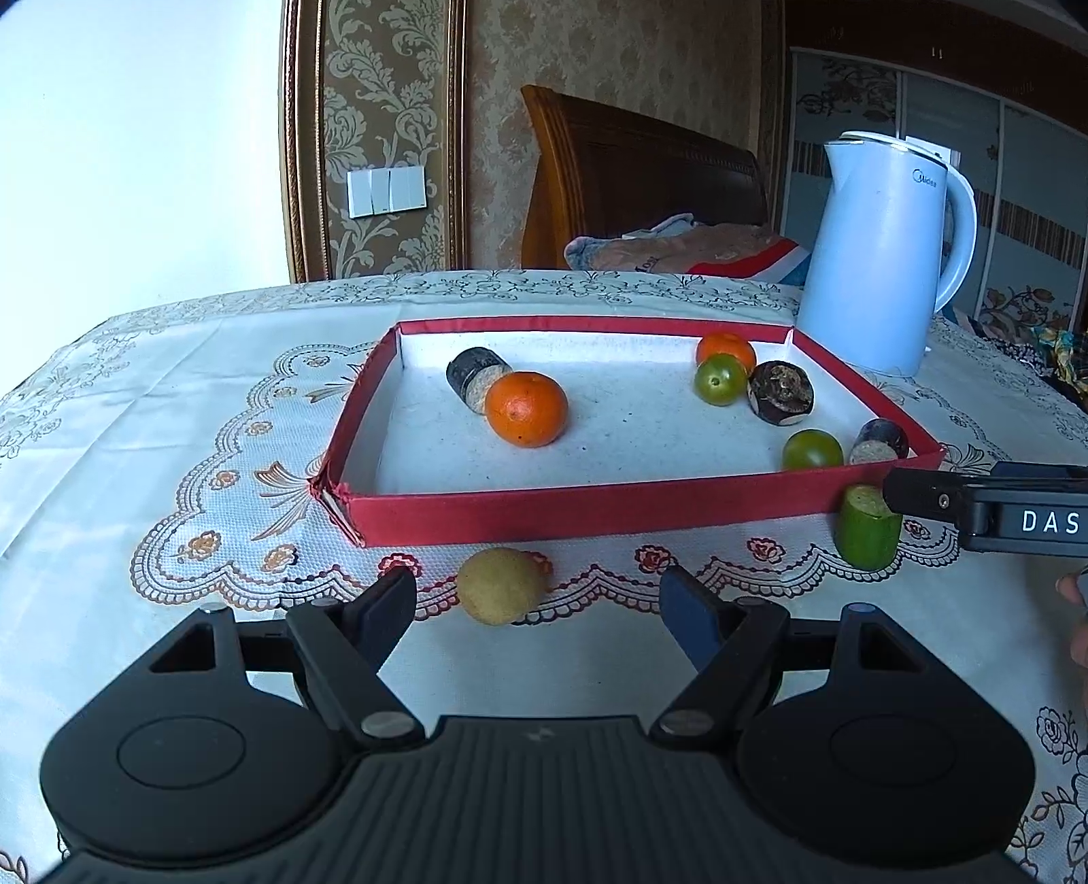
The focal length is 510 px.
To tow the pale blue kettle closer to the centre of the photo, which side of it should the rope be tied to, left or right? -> Left
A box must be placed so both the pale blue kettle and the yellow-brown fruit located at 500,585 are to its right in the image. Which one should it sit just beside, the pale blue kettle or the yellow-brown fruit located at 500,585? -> The yellow-brown fruit
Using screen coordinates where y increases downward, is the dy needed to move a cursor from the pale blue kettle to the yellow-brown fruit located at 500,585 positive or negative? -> Positive
